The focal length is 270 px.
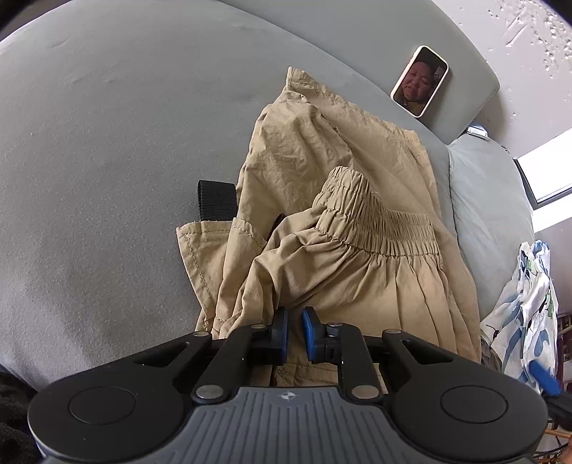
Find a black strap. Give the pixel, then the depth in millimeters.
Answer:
(216, 200), 169 millimeters

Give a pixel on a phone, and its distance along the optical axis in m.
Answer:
[420,81], 0.399 m

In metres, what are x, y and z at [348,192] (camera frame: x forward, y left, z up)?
(0.154, -0.037, 0.034)

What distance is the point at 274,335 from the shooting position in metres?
0.100

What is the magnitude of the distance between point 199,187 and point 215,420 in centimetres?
14.8

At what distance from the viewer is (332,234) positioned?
147 millimetres

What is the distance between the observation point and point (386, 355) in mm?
84

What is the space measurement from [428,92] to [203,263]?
0.540 m

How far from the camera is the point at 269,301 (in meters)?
0.118

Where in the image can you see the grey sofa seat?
(107,161)

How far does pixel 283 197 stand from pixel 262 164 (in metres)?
0.025

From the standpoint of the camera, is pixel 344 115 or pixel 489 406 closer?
pixel 489 406

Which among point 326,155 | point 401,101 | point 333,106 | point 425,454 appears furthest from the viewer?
point 401,101

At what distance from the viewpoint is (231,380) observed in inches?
2.53

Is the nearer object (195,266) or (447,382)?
(447,382)

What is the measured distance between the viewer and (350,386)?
61mm

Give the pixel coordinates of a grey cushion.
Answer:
(490,200)

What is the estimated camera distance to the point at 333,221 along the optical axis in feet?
0.490

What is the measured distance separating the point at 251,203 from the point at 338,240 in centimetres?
5.3

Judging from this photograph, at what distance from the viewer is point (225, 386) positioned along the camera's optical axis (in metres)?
0.062

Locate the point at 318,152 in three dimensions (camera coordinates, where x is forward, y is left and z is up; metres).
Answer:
(0.191, -0.025, 0.074)
